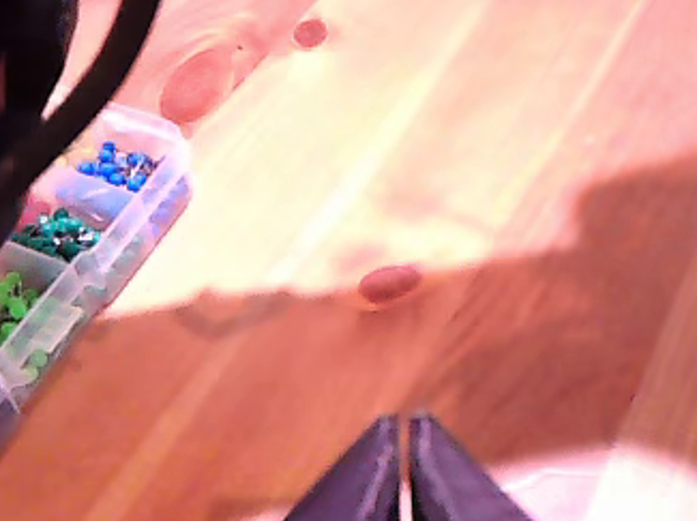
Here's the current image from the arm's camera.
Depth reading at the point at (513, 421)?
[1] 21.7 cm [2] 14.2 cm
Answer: [1]
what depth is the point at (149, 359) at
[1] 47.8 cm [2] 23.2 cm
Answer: [2]
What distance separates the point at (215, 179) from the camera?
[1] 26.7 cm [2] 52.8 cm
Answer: [1]
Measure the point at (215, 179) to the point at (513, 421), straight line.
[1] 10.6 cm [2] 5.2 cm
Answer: [1]
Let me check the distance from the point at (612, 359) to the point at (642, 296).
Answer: 2.0 cm.
